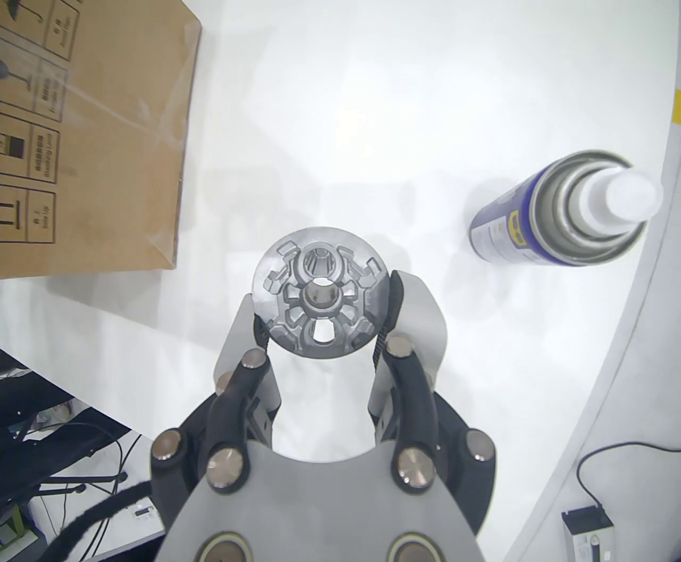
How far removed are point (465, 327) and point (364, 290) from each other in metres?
0.127

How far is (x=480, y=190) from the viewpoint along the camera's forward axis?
177 millimetres

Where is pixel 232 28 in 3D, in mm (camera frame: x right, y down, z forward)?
(-86, -225, 206)

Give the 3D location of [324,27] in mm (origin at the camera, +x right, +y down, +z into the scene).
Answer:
(-5, -204, 187)

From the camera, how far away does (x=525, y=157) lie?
165 millimetres

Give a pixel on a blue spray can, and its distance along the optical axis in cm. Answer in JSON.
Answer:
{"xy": [558, 218], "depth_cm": 9.2}

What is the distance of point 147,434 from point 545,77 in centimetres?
51.3

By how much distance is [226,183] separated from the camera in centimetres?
23.2

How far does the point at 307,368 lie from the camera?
0.232m

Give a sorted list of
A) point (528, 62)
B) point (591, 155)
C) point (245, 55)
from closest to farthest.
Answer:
point (591, 155) < point (528, 62) < point (245, 55)

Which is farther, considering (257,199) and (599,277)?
(257,199)

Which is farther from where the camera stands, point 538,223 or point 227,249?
point 227,249

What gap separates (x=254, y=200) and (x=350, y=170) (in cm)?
9.0

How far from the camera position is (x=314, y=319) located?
107mm

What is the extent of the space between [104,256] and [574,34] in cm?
36.8

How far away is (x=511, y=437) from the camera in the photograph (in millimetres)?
190

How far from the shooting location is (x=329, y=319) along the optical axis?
108mm

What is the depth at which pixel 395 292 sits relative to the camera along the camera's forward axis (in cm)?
10.5
